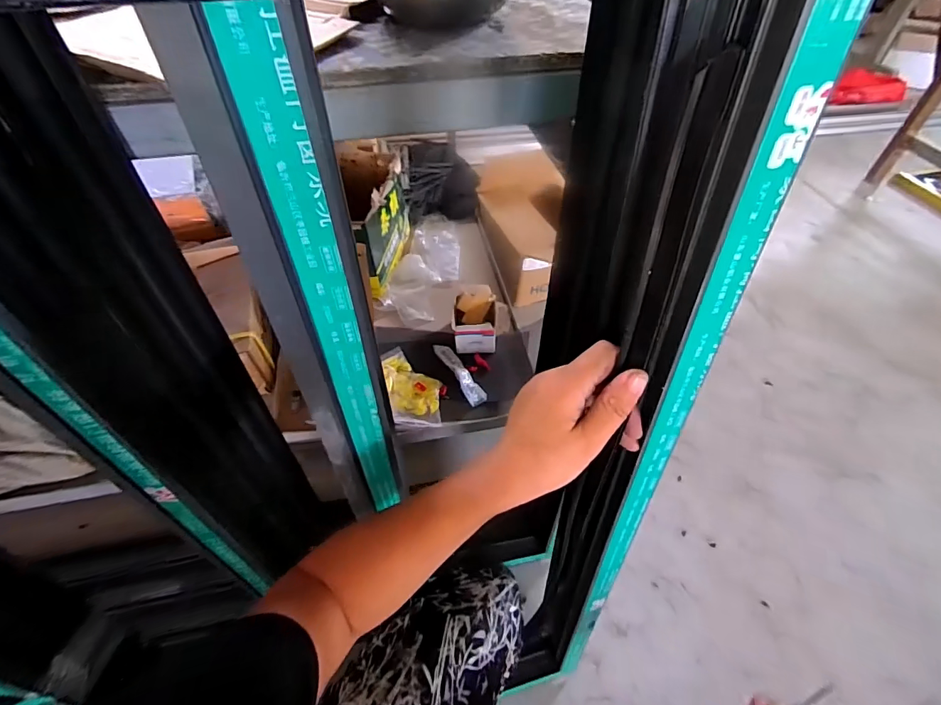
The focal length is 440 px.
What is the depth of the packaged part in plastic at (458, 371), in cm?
98.2
